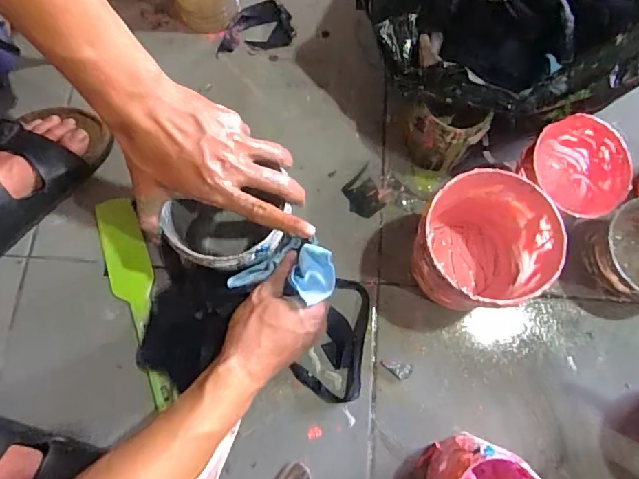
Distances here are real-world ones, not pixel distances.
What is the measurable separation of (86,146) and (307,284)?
1.052 ft

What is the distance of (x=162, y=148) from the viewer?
36.3cm

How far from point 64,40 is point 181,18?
0.349m

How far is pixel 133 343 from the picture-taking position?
518 millimetres

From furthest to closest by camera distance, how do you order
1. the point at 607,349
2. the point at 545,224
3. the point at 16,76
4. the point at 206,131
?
the point at 16,76 → the point at 607,349 → the point at 545,224 → the point at 206,131

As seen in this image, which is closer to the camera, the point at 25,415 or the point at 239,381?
the point at 239,381

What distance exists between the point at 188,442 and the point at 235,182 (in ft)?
0.674

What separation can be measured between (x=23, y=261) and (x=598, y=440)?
645mm

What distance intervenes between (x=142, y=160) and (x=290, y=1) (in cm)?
39.0

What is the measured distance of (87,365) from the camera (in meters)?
0.513

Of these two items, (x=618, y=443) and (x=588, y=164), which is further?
(x=588, y=164)

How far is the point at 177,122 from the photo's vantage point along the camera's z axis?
364mm

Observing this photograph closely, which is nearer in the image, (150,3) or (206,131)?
(206,131)

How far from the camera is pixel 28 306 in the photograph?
53.4 centimetres

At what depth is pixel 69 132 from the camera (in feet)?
1.806

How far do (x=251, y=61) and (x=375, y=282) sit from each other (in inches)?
13.08

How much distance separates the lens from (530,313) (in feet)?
1.736

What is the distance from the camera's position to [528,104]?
43.7 cm

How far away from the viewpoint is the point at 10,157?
0.510m

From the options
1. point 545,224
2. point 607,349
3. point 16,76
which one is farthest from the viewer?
point 16,76

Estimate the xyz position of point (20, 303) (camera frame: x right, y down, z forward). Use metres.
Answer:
(-0.335, 0.071, 0.533)

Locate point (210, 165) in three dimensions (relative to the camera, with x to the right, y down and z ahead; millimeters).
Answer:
(-87, -59, 375)

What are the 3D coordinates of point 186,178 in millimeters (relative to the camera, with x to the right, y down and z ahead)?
(-107, -49, 378)
